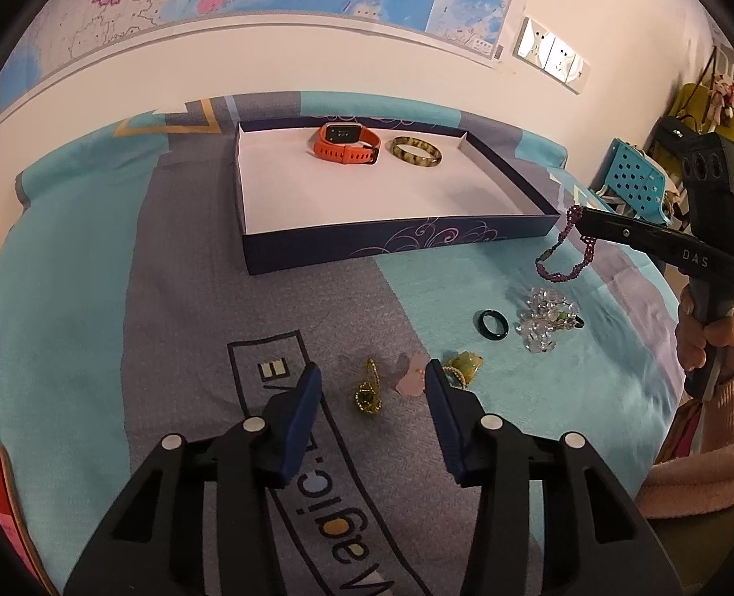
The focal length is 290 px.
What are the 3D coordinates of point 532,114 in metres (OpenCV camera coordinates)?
(0.333, -0.372, 0.426)

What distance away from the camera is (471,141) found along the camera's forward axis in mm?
334

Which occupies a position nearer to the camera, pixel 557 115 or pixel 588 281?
pixel 588 281

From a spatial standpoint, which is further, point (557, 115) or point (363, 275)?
point (557, 115)

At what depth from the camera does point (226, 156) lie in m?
0.241

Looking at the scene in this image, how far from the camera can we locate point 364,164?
0.264m

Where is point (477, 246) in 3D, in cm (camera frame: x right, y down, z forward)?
(9.2, -4.3, 22.7)

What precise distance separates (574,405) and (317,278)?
193mm

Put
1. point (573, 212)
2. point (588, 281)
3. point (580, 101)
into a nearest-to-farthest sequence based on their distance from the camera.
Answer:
point (573, 212) → point (588, 281) → point (580, 101)

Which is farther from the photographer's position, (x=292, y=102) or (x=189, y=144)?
(x=292, y=102)

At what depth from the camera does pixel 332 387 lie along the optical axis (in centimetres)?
13.5

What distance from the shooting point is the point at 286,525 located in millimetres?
89

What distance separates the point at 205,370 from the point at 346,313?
0.083 metres

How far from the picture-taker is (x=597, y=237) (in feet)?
0.494

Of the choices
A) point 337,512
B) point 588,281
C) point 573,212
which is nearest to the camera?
point 337,512

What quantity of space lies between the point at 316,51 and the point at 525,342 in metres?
0.382

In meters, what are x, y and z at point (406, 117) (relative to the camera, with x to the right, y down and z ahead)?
(0.055, -0.257, 0.352)

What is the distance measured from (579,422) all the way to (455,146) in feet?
1.185

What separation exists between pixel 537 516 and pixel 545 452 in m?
0.092

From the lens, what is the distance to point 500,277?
20.9cm

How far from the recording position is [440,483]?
0.370ft

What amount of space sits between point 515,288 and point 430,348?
10.0cm

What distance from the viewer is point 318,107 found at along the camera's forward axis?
0.300m
